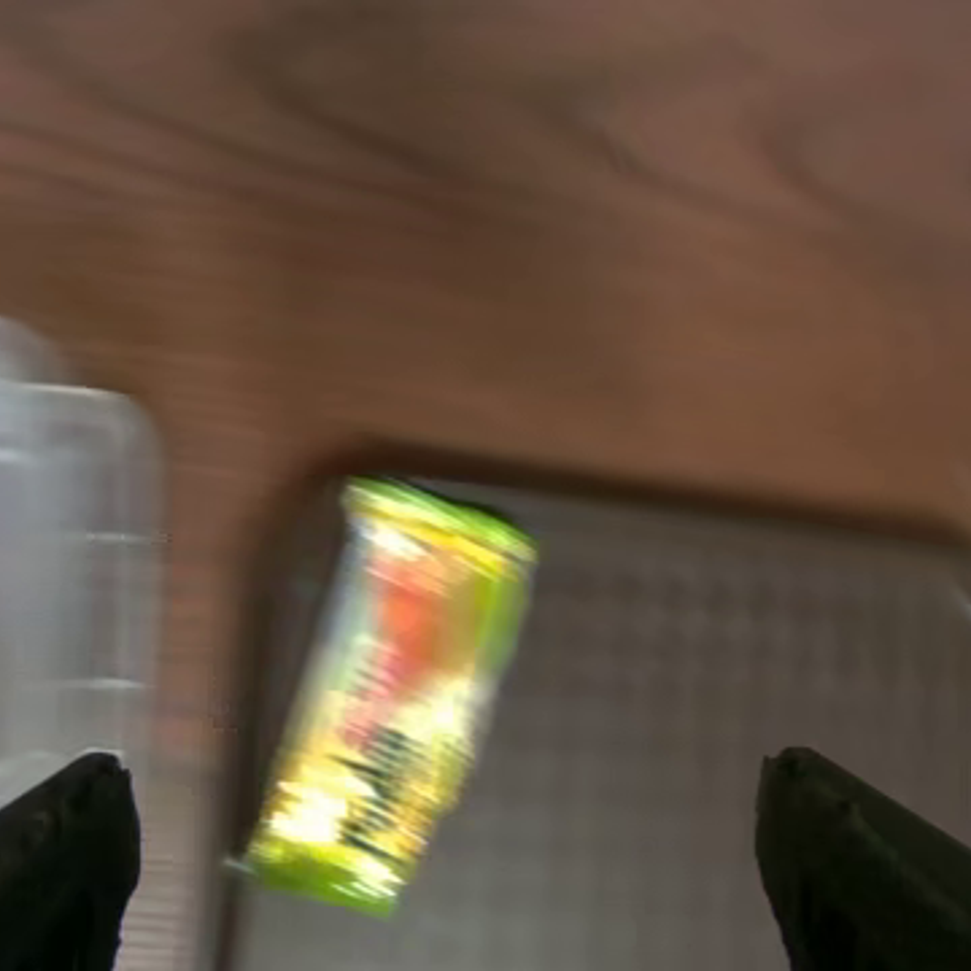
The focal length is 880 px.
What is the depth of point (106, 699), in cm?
27.4
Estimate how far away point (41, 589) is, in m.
0.275
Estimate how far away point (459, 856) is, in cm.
29.1
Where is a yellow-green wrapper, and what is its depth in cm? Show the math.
Pixel: (422, 616)
Endpoints: (339, 901), (447, 503)
Span in the image = sqrt((447 - 339)**2 + (901 - 503)**2) = 412 px
Actual span ~ 13.2 cm
Distance from the camera = focal length * actual span / span in the image = 880 * 13.2 / 412 = 28.2 cm
